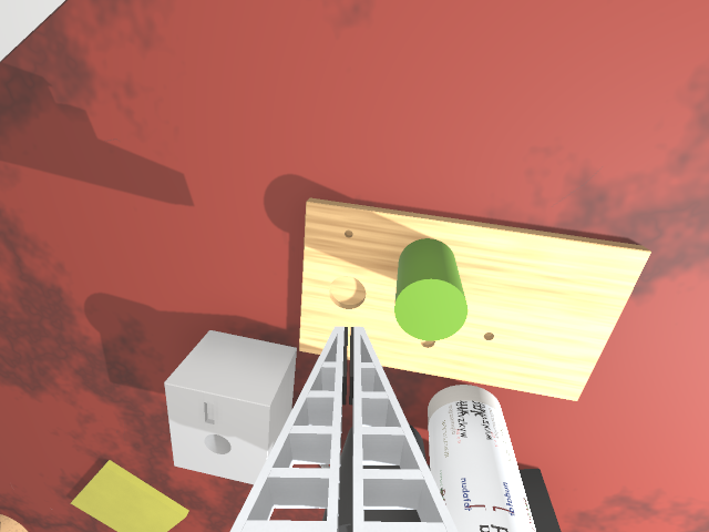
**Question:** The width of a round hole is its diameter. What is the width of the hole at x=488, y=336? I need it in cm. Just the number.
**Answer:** 0.6

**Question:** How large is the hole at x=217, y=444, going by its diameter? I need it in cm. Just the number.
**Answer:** 1.8

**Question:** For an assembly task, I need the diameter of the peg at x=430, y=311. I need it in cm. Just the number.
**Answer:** 3.3

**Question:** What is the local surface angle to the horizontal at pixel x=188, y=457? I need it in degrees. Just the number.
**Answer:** 0

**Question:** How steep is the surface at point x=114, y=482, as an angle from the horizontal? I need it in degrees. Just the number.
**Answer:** 0

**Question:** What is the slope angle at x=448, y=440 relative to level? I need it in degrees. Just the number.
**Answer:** 90

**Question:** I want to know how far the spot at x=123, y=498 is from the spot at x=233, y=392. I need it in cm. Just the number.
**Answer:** 26.9

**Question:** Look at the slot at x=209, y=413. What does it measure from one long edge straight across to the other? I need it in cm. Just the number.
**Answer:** 0.6

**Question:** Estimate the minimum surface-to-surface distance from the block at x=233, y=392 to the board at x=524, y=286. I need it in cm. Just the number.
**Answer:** 0.6

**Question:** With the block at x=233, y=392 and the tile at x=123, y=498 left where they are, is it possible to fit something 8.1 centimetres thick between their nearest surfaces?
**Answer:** yes

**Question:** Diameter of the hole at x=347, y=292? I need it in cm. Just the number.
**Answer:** 2.4

